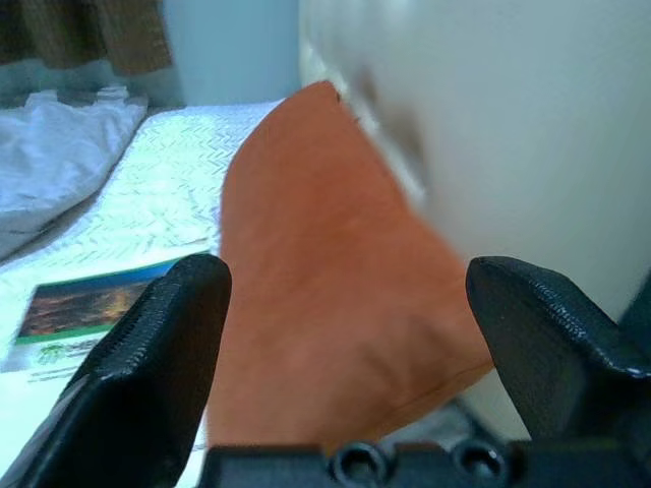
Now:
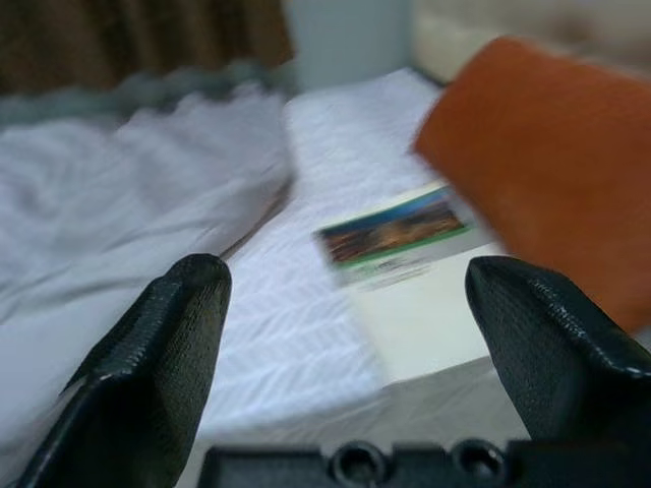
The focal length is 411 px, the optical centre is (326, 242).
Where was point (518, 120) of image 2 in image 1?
[263, 191]
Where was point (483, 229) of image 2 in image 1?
hidden
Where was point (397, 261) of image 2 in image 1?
hidden
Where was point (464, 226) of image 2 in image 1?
hidden
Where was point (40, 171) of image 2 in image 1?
out of view
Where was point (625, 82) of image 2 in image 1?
[349, 170]
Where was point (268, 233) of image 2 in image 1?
out of view
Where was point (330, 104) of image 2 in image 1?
[192, 124]
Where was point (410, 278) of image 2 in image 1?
hidden
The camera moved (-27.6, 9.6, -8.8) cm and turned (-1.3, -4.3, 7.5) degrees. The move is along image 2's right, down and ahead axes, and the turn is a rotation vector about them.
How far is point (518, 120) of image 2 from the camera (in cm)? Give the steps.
In image 1: (263, 191)
Lens distortion: small
Without the rotation = (263, 191) rotated by (1.3, 4.3, -7.5) degrees = (287, 189)
Shift in x = 287 - 518 = -231 px
Pixels from centre = 287 - 326 = -39 px
Depth = (focal length * move right - pixels from centre * move ahead) / shift = (411 * (-27.6) - (-39) * (-8.8)) / (-231) = (-11343.6 - 343.2) / (-231) = -11686.8 / (-231) = 50.6 cm
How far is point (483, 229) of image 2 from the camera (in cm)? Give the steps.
In image 1: hidden, so can't triangulate
Depth ~ 54.0 cm
